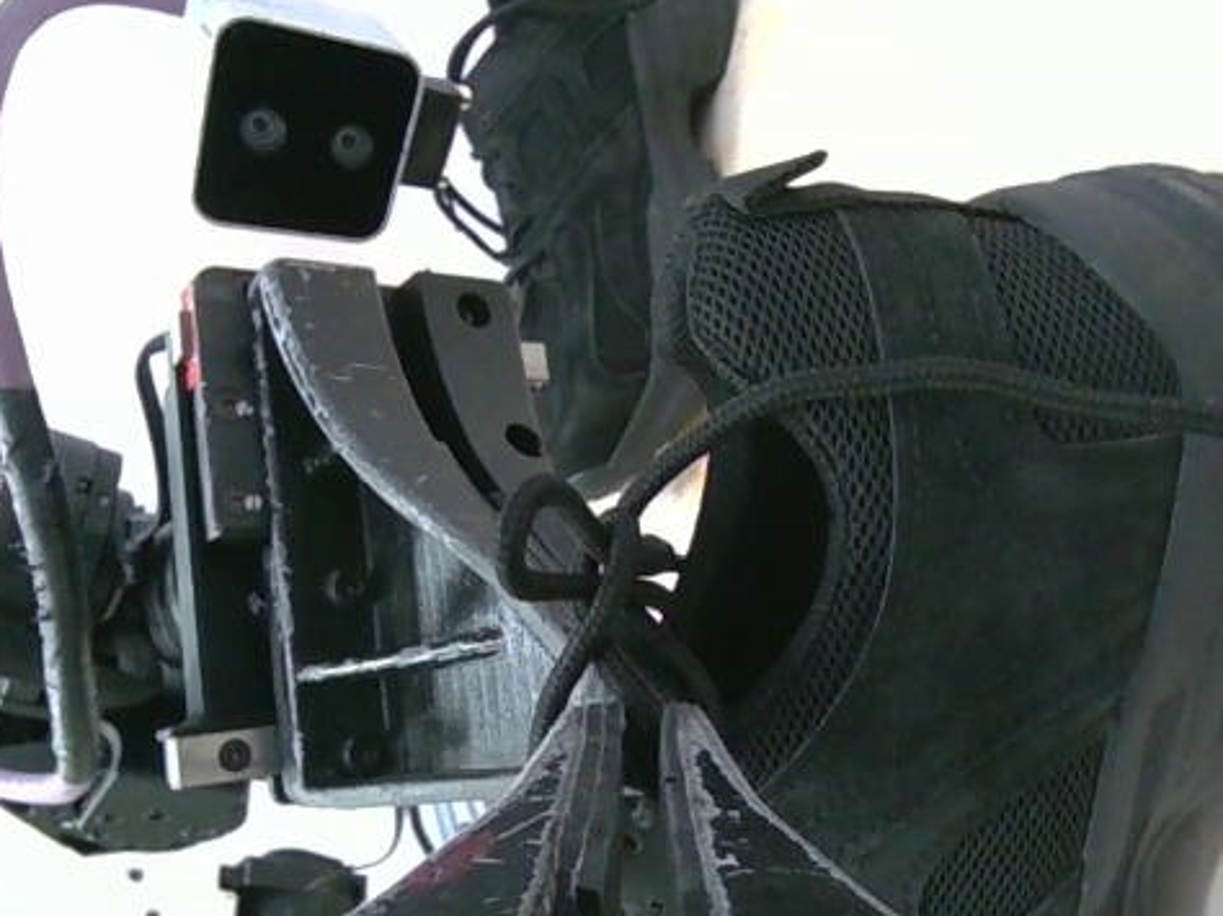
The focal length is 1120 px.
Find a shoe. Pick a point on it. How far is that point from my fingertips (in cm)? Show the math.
Where the fingertips would meet: at (636, 727), depth ≈ 14.9 cm
Shoe: at (1048, 571), depth ≈ 16.0 cm
Forward = object depth − fingertip depth = 16.0 − 14.9 = 1.1 cm
Right of the fingertips ≈ 5.9 cm
Down from the fingertips ≈ -2.1 cm
Total distance = √(forward² + right² + down²) = √(1.1² + 5.9² + (-2.1)²) = 6.4 cm
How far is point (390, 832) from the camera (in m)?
0.596
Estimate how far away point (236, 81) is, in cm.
21.4
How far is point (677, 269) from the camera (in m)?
0.174
